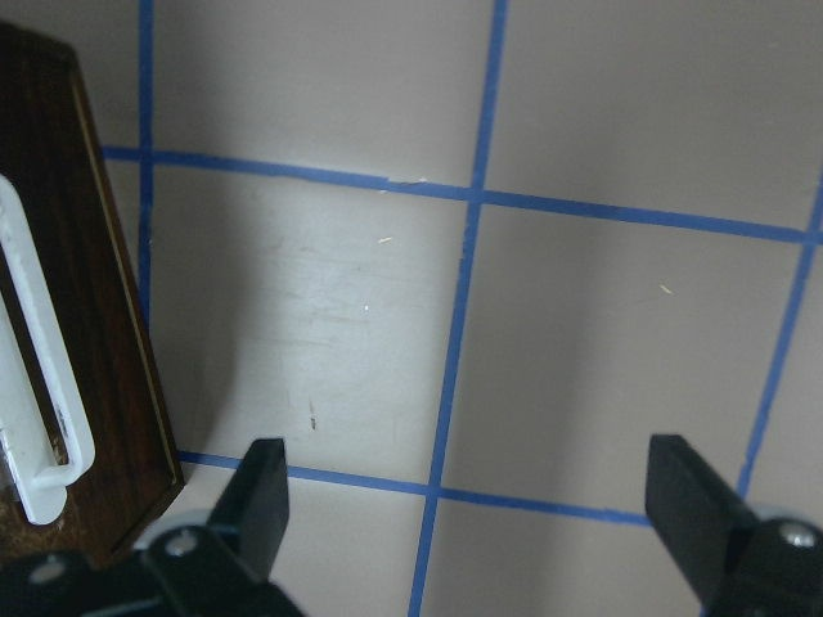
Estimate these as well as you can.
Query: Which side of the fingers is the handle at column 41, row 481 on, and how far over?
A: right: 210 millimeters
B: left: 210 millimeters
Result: B: left: 210 millimeters
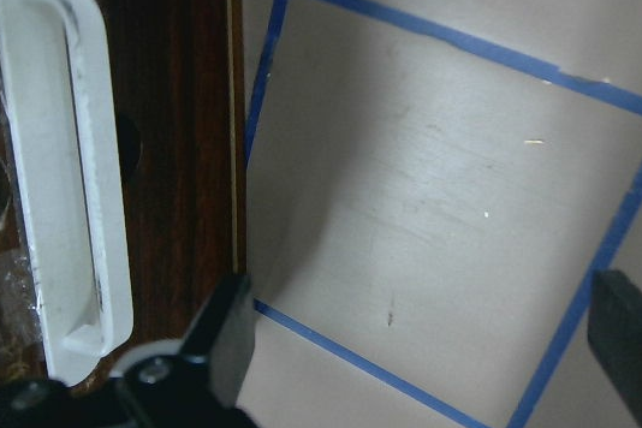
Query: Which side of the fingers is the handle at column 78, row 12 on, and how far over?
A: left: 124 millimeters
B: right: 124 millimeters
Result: A: left: 124 millimeters
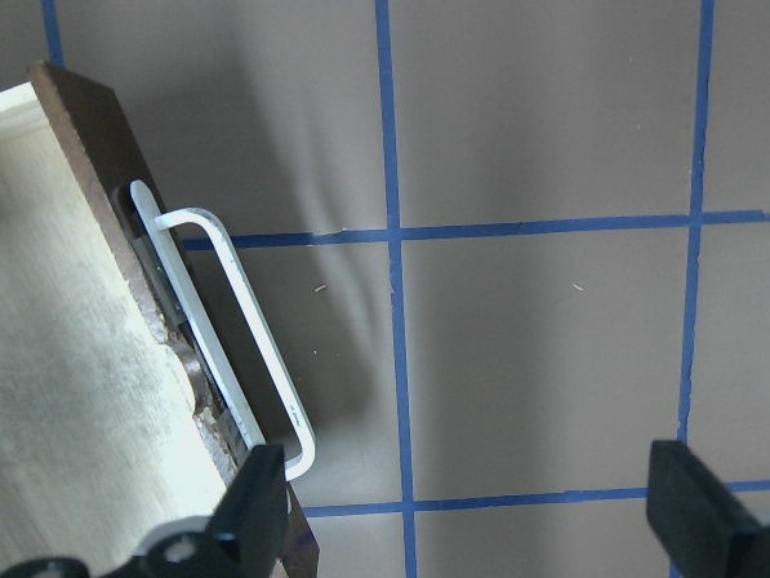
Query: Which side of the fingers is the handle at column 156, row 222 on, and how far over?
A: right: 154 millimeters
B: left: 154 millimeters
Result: B: left: 154 millimeters
